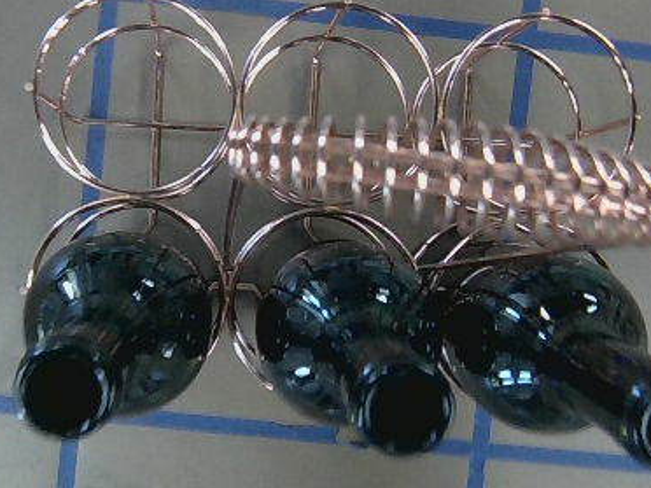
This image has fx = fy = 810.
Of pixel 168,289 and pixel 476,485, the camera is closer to pixel 168,289.
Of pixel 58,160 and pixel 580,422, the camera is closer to pixel 580,422.
